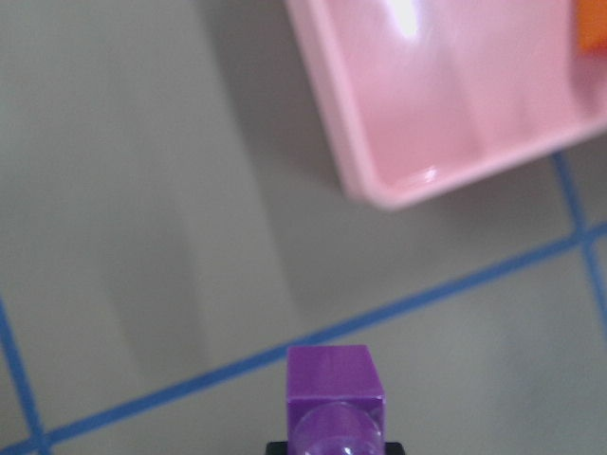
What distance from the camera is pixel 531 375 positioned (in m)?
0.32

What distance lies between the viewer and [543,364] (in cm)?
32.3

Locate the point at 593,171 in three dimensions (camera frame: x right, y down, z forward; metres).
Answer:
(0.216, -0.044, 0.328)

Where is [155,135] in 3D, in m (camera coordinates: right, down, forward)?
(-0.103, -0.066, 0.306)

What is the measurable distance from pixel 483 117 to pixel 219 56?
19.4cm

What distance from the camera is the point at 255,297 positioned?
0.31 m

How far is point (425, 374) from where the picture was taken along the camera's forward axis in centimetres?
31.6

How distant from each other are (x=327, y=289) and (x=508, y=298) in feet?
0.44

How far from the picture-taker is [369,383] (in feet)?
0.52

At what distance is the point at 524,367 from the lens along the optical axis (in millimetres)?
322

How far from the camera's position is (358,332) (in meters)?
0.31

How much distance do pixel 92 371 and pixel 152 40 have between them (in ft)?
0.76

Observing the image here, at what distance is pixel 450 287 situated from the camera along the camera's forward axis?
1.049 feet

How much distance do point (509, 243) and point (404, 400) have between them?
0.14 metres

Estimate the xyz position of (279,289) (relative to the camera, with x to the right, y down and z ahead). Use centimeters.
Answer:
(-1.7, 4.2, 31.1)

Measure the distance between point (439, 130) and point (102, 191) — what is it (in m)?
0.24

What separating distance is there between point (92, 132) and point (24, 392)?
18.4 cm

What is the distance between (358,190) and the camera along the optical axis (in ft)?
0.99
